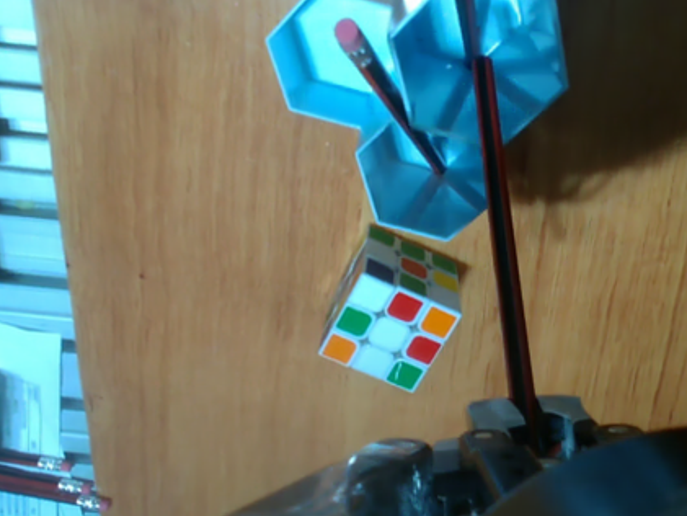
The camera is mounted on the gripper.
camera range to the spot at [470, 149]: 36.7 centimetres
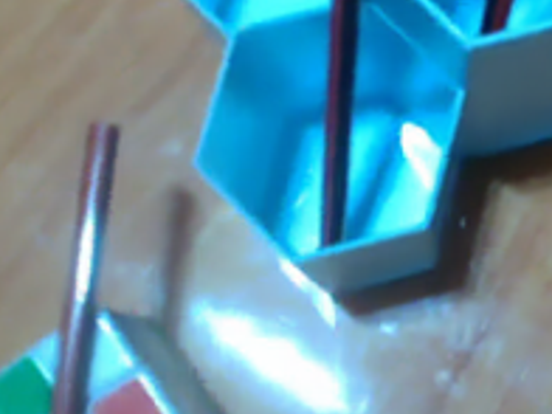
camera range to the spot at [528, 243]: 35.7 centimetres
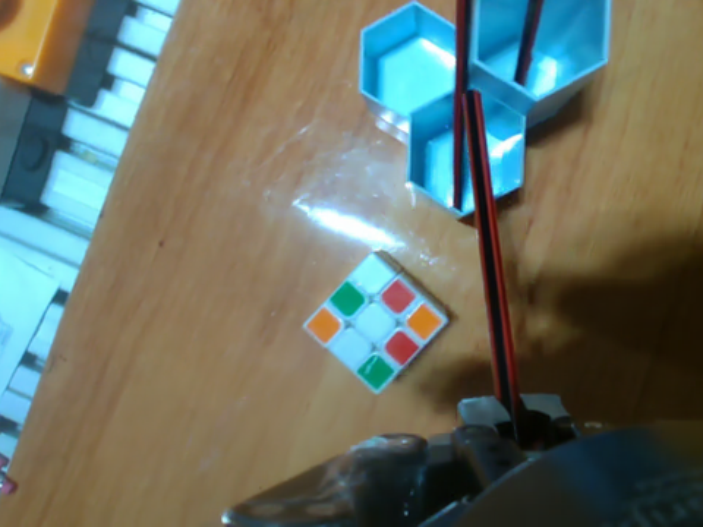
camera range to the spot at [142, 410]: 42.6 centimetres
